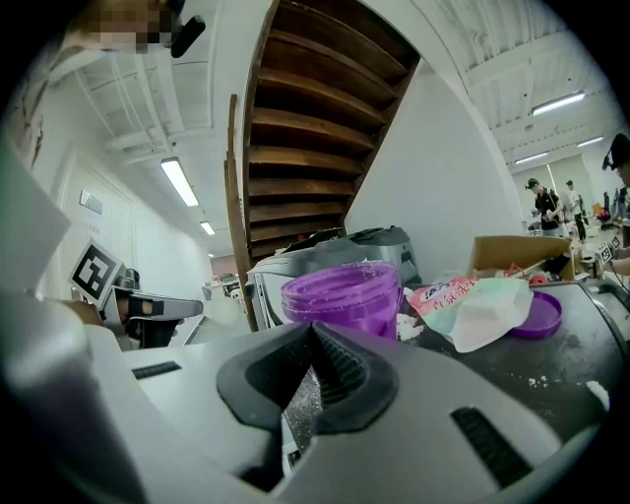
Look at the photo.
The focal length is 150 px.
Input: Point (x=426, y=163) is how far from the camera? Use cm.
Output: approx. 95.9cm
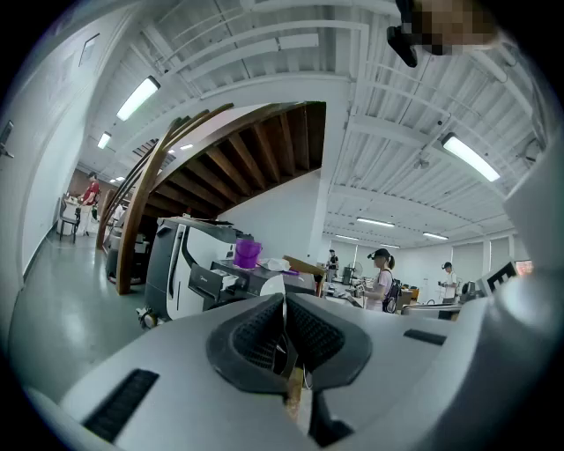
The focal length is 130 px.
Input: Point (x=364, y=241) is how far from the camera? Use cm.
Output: approx. 469.7cm
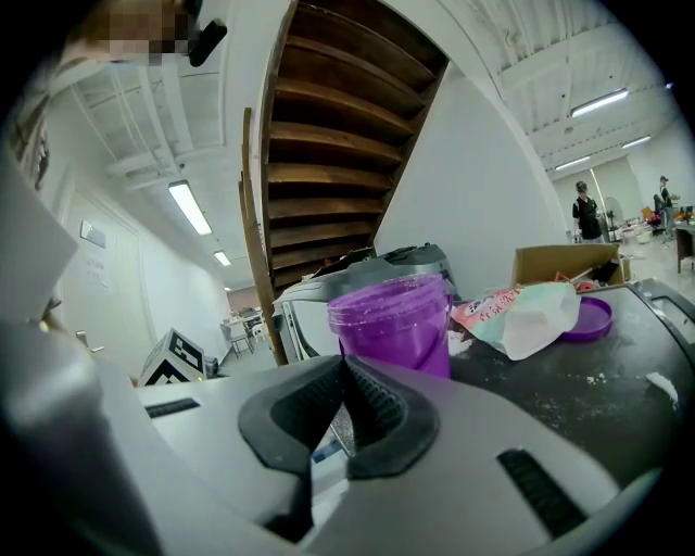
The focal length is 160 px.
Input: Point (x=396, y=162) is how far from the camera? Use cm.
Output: approx. 130.9cm
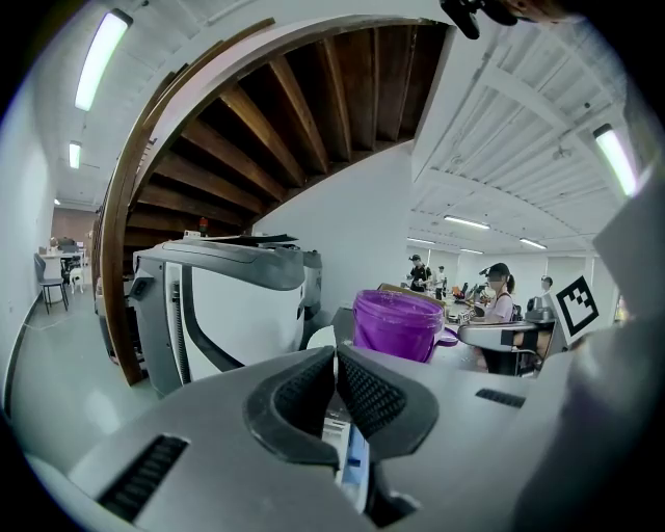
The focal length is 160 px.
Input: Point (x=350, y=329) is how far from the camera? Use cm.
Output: approx. 49.9cm
